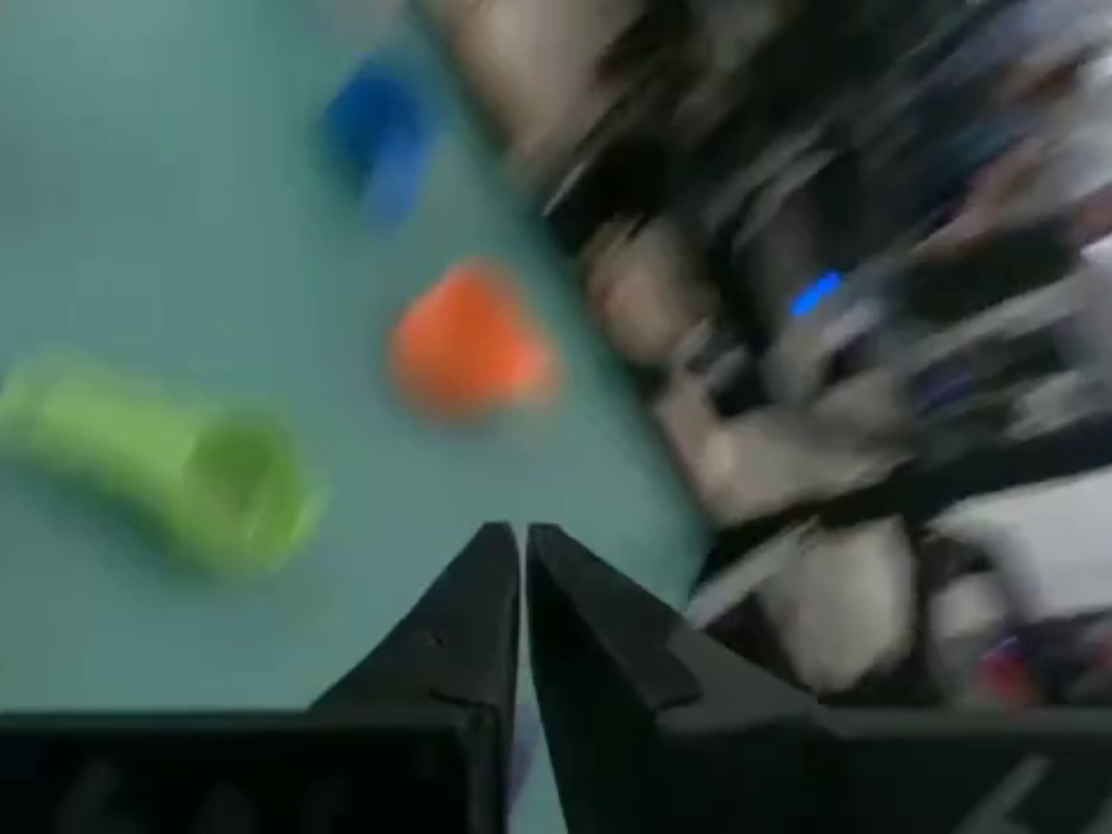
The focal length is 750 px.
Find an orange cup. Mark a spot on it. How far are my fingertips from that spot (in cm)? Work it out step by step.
Where the fingertips would meet: pixel (523, 555), depth ≈ 11.0 cm
Orange cup: pixel (471, 348), depth ≈ 46.3 cm
Forward = object depth - fingertip depth = 46.3 - 11.0 = 35.3 cm
Right of the fingertips ≈ 0.1 cm
Down from the fingertips ≈ -6.5 cm
Straight-line distance = √(forward² + right² + down²) = √(35.3² + 0.1² + (-6.5)²) = 35.9 cm
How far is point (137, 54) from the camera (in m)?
0.388
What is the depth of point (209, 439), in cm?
32.0
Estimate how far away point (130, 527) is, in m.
0.310
